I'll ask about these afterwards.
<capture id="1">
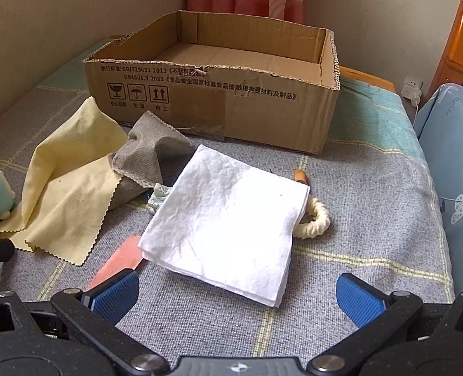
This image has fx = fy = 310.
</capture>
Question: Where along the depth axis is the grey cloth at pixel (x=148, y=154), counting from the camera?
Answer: 9 inches.

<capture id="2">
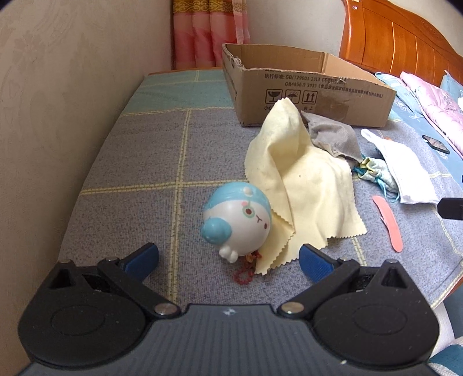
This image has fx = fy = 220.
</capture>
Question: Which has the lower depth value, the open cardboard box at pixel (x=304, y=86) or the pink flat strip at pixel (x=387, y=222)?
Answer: The pink flat strip.

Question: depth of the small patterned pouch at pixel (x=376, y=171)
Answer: 7 inches.

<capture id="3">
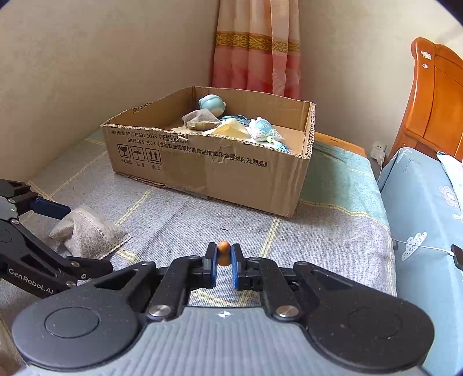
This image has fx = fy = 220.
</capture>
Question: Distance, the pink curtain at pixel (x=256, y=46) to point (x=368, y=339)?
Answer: 34 inches.

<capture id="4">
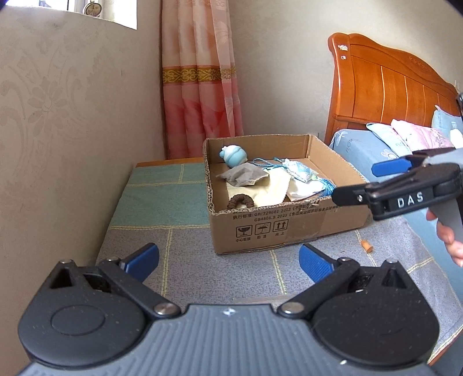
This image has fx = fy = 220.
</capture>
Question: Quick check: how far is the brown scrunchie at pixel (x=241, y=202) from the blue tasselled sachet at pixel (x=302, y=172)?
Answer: 5 inches.

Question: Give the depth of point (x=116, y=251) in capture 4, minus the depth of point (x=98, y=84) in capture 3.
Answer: -3 inches.

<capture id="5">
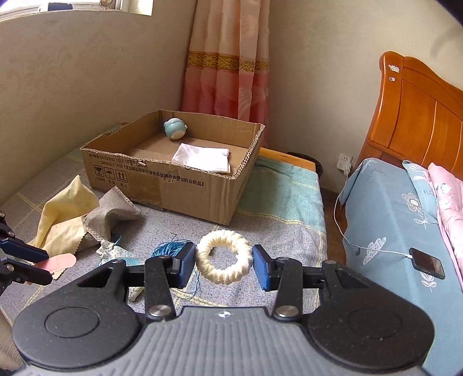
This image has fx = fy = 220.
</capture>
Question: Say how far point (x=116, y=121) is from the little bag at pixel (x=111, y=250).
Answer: 20 inches.

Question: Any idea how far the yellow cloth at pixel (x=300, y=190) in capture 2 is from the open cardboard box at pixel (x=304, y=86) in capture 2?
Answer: 5 inches.

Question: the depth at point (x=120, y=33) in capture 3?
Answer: 14 inches.

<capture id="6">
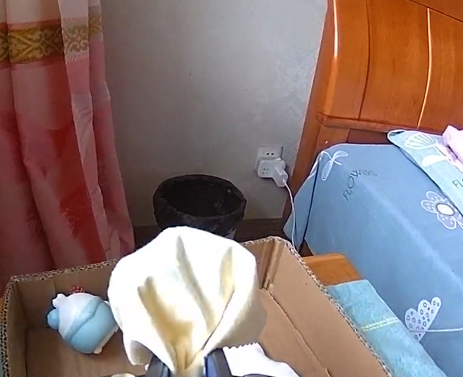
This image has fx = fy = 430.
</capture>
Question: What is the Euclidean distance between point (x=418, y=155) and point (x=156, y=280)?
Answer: 44 inches.

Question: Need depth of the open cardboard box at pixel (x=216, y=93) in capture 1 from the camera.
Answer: 11 inches.

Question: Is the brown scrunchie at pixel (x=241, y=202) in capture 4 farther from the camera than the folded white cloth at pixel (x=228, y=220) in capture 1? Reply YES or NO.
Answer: YES.

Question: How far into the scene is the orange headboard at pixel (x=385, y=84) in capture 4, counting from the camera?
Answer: 38 inches.

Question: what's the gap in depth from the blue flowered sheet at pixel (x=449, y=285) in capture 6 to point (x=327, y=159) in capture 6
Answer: 16 inches.

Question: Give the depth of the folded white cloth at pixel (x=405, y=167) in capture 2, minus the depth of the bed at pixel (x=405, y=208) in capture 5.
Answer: -15 inches.

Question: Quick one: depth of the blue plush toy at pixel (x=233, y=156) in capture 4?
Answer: 17 inches.

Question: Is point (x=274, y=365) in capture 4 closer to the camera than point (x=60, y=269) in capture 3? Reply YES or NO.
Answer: YES.

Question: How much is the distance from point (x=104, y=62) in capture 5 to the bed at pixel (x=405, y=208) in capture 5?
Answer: 42 inches.

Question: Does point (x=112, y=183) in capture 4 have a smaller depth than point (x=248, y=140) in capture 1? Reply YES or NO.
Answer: NO.

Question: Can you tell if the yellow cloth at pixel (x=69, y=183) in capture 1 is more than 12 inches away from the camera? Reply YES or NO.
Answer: NO.

